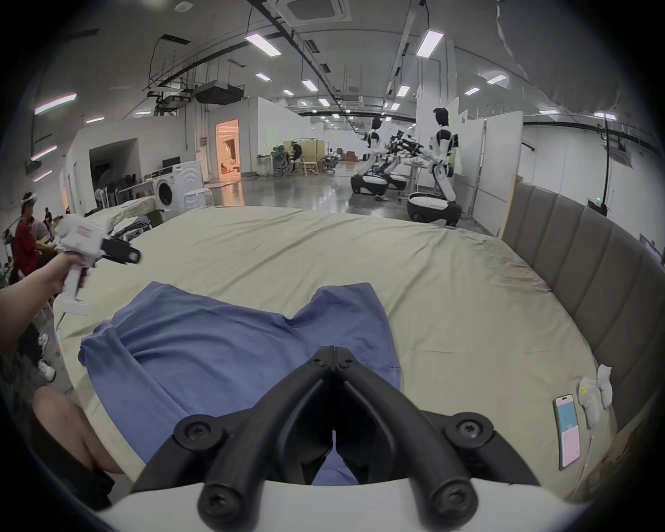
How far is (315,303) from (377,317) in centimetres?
11.9

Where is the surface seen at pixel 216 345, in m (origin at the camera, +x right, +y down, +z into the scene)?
(-0.196, 0.136, 0.282)

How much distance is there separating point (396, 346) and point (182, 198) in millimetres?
2987

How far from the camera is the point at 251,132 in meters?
5.666

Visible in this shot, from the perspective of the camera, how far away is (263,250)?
0.592m

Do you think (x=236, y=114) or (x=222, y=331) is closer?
(x=222, y=331)

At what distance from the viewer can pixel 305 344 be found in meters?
0.292

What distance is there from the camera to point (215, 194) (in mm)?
4285

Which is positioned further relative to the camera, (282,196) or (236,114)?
(236,114)

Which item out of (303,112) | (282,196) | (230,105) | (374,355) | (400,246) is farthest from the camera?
(303,112)

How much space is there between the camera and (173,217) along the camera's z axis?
2175mm

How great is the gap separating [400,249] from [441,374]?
456 millimetres

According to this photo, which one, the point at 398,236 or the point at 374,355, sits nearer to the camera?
the point at 374,355

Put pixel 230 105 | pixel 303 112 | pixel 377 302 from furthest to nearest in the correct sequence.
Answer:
pixel 303 112 > pixel 230 105 > pixel 377 302

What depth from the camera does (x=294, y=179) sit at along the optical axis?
18.354 feet

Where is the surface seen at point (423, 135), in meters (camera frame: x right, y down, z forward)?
(2.636, -3.753, 4.495)

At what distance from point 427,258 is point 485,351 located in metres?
0.363

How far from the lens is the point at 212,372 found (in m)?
0.239

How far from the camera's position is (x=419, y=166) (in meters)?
3.150

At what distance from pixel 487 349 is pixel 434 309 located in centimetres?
15.0

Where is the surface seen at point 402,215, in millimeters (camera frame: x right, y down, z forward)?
(1017, -732, 2685)

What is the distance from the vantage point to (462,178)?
291.0 centimetres

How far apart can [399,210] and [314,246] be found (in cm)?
268.9
